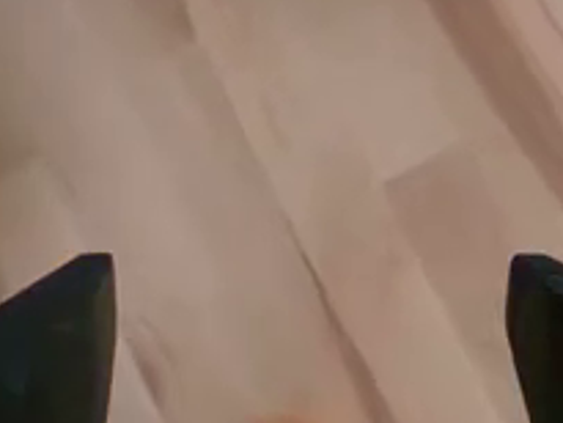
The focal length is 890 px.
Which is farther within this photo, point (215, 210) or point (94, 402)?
point (215, 210)

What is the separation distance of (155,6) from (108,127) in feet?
0.213

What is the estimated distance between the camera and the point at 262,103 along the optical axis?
1.421ft

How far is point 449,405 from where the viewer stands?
41.9cm

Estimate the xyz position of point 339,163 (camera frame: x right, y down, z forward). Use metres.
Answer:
(0.027, -0.024, 0.431)

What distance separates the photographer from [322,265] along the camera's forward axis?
42.5 centimetres

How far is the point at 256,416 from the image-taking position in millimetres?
416

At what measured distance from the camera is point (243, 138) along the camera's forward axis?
0.430m

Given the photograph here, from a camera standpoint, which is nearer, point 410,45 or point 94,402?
point 94,402

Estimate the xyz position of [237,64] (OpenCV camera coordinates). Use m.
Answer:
(-0.022, -0.072, 0.435)

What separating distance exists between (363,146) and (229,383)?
127 mm

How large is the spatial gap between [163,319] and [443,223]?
13.9cm

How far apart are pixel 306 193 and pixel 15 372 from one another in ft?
1.170

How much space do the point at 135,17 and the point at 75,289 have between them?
14.25 inches

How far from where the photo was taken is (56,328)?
3.26 inches

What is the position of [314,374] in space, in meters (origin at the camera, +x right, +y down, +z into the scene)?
(0.014, 0.074, 0.419)

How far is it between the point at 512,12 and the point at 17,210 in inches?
10.22

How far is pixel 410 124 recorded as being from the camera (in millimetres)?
434

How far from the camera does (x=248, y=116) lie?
432 mm

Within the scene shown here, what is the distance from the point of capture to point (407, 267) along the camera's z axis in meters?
0.426
